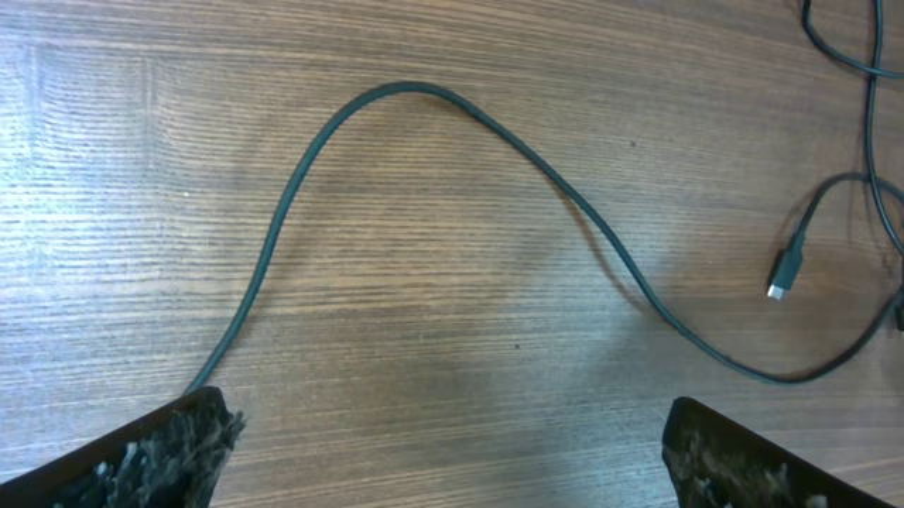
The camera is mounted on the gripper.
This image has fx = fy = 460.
How big is the gap between the gripper tips and the small plug at pixel (788, 261) in inches? Return JSON. -> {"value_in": 10.8}
